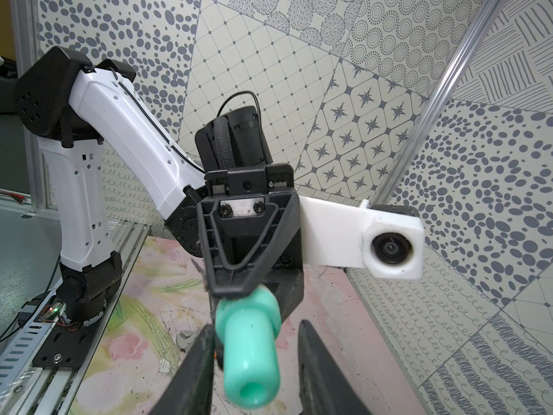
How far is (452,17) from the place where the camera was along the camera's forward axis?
0.621 meters

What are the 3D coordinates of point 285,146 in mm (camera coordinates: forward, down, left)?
(684, -169, -22)

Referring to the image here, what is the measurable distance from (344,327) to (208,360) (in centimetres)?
68.9

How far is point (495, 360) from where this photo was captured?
50.5 centimetres

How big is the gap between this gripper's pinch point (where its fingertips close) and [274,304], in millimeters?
16

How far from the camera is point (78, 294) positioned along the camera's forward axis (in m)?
0.359

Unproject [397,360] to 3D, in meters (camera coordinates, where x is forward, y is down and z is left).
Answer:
(0.666, 0.382, -0.320)

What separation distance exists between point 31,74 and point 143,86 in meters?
0.331

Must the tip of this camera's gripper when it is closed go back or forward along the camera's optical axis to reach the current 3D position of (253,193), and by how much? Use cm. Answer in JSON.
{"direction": "forward", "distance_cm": 6.6}

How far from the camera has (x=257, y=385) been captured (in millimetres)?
70

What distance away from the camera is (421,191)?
2.368 feet

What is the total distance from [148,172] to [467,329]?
0.697m

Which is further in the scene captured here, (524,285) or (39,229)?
(39,229)

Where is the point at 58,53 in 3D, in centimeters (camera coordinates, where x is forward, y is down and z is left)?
(22.2, -15.4, 23.3)

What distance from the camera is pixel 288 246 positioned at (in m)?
0.158

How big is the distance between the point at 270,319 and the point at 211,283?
2.7 cm

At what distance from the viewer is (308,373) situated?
77mm

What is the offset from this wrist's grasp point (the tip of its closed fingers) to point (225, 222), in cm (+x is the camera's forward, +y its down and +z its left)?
(4.6, -4.0, 2.3)

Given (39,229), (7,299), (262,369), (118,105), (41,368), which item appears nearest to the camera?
(262,369)

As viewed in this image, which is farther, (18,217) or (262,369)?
(18,217)

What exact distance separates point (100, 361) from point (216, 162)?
1.376ft

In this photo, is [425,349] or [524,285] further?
[425,349]

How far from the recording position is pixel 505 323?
503mm

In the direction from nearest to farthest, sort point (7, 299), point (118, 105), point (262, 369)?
point (262, 369) < point (118, 105) < point (7, 299)

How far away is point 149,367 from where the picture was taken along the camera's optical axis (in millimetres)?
411

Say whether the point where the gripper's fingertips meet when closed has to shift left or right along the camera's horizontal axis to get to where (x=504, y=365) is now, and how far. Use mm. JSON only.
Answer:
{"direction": "right", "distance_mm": 437}

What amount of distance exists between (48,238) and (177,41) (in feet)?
1.817
